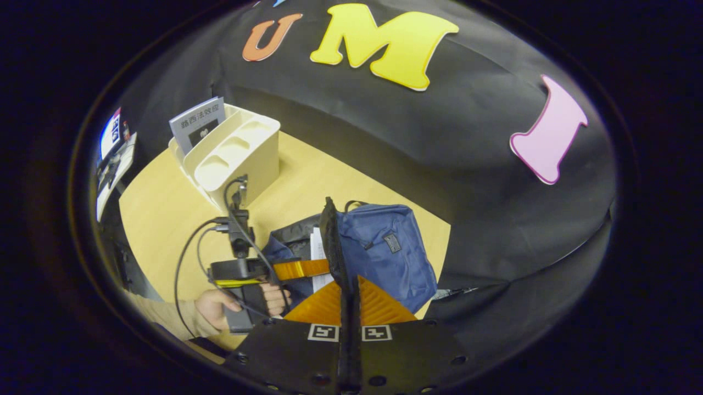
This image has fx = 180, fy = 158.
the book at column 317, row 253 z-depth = 343 millimeters
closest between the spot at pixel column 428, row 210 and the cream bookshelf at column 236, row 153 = the cream bookshelf at column 236, row 153
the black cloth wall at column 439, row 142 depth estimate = 336 millimeters
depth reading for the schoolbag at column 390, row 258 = 350 millimeters
